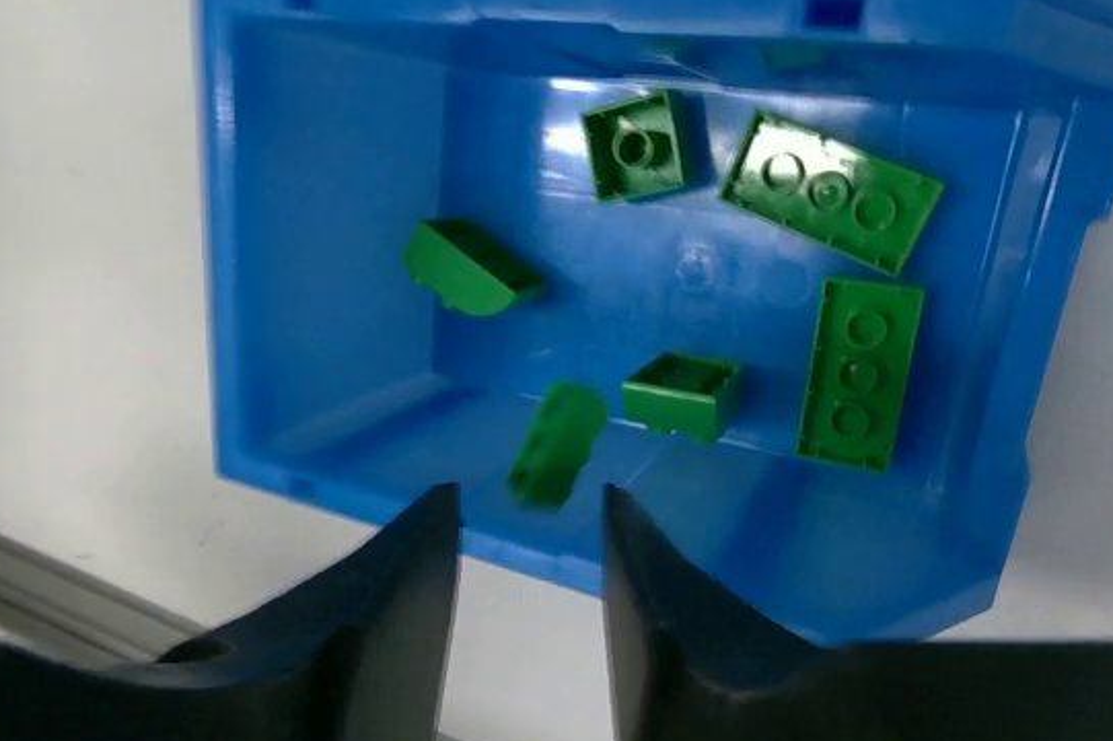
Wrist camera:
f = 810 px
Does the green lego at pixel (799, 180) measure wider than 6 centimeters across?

No.

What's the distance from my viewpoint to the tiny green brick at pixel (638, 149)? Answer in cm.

28.0 centimeters.

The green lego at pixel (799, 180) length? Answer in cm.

6.3 centimeters.

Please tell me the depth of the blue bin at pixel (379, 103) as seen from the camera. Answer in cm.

27.9 centimeters.

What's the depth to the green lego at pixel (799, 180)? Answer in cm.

26.2 centimeters.

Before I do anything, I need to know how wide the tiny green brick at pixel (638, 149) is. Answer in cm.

3.4 centimeters.

